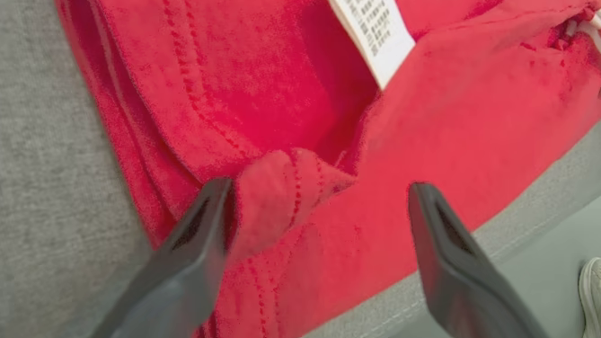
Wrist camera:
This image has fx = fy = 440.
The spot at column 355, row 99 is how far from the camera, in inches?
about 6 inches
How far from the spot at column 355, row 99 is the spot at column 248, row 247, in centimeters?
about 6 centimeters
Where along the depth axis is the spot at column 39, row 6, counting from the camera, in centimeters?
about 10 centimeters
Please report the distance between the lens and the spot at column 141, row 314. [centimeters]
about 7 centimeters
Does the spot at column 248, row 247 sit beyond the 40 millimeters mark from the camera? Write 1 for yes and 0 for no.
1
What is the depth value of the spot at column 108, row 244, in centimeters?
about 10 centimeters
